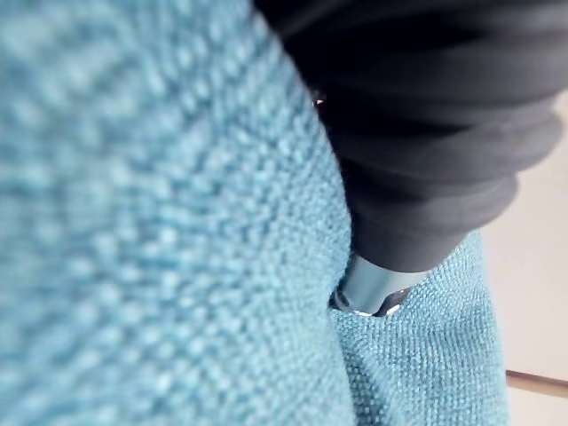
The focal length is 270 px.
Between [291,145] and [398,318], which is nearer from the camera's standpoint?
[291,145]

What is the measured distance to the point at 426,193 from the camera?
3.06 inches

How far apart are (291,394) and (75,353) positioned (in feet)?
0.172

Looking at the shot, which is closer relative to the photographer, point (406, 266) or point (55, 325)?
point (55, 325)

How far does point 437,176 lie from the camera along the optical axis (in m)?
0.071

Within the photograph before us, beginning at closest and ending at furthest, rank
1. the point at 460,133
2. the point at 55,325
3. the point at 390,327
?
the point at 55,325 → the point at 460,133 → the point at 390,327

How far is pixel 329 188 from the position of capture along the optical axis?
0.265ft

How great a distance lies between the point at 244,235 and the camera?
2.39 inches

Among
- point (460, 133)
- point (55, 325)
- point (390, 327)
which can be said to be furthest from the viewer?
point (390, 327)

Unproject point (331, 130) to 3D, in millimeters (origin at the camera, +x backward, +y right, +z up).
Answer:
(-79, 12, 27)

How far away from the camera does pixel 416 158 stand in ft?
0.231

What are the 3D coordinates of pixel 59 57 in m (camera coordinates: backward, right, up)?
(-0.040, -0.035, 0.024)

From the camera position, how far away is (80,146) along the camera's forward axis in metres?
0.042

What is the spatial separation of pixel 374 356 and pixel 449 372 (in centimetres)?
2.5

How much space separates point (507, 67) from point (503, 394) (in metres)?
0.113

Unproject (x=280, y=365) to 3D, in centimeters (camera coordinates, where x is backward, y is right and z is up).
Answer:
(-6.9, -0.3, -3.7)

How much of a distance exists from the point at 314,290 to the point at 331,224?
0.021 m

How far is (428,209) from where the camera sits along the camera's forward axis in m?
0.080

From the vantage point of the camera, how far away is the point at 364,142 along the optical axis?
7.5 cm

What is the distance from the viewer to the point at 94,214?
0.044 m

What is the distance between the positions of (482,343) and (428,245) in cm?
5.0
